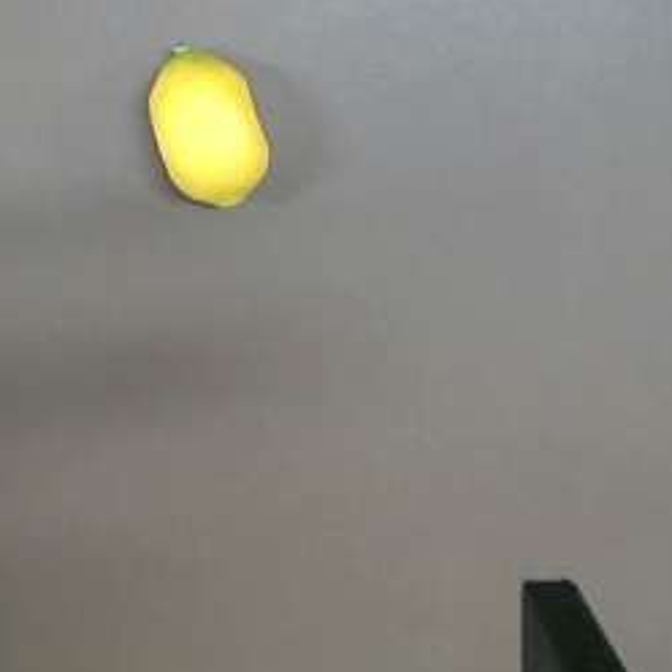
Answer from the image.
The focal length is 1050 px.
Tell me the width of the yellow lemon in the real world. (Unit: centimeters) Tell me briefly.
Answer: Looks like 5.4 cm.
Can you estimate how long the yellow lemon is? (Unit: centimeters) Tell me briefly.
Answer: Best guess, 9.3 cm.
Checking: how far is the yellow lemon from my camera right now? (Unit: centimeters) Tell me briefly.
Answer: Roughly 55.6 cm from the viewpoint.
